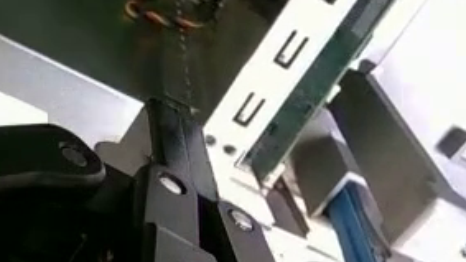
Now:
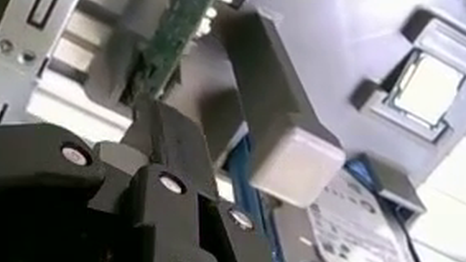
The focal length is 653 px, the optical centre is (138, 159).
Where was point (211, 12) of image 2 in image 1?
[342, 79]
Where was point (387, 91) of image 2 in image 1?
out of view
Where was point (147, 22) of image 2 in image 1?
hidden
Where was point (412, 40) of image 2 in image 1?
out of view
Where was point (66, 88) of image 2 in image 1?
hidden
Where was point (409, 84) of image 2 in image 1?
out of view
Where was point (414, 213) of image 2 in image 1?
out of view
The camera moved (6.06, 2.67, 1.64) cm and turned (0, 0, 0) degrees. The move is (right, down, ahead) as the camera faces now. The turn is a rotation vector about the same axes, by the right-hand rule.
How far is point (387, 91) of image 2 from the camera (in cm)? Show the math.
Same point in image 1: out of view, so can't triangulate
Estimated depth ≈ 37.2 cm
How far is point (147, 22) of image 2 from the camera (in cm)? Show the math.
Same point in image 1: hidden, so can't triangulate
Estimated depth ≈ 35.4 cm
